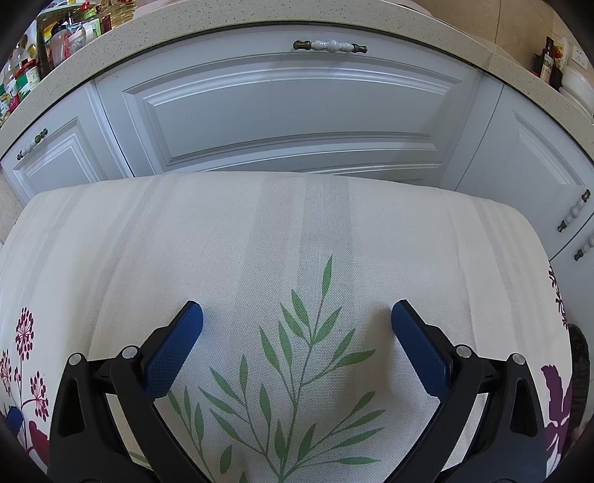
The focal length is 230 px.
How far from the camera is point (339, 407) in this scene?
0.08 meters

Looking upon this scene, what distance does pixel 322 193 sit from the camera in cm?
15.8

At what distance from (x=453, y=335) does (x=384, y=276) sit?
0.06 meters

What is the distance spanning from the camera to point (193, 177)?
0.556 ft

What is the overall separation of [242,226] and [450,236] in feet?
0.47

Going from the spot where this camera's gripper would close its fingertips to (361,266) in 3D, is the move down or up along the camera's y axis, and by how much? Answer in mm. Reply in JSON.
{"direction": "up", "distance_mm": 21}

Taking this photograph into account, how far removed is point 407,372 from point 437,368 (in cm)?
3.2

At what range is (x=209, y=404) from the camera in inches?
3.15

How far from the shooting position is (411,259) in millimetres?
127

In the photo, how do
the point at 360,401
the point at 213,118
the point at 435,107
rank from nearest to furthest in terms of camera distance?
the point at 360,401 → the point at 213,118 → the point at 435,107

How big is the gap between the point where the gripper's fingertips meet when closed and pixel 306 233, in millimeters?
41

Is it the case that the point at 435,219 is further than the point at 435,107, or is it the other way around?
the point at 435,107

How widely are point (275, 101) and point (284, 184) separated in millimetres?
253

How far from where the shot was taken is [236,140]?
0.38m

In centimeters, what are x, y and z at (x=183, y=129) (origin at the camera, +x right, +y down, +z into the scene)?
(-19.8, -18.9, 32.6)

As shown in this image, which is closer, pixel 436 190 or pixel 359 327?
pixel 359 327

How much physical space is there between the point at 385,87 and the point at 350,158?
17.8 centimetres

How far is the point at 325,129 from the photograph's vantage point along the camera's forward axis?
39.8cm

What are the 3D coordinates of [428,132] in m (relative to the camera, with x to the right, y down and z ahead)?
(0.314, -0.256, 0.444)

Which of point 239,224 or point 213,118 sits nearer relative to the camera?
point 239,224

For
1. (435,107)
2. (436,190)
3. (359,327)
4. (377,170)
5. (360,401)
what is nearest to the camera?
(360,401)

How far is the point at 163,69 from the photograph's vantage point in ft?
0.74

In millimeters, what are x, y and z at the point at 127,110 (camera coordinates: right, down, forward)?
(-284, -215, 256)

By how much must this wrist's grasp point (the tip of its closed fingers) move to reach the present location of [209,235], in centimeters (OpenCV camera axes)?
(-5.6, -3.9, 0.7)

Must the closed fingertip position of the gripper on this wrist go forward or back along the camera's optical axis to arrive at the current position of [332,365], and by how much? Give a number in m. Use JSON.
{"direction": "back", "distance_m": 0.035}

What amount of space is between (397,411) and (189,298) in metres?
0.12

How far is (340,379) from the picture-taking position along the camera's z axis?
90mm
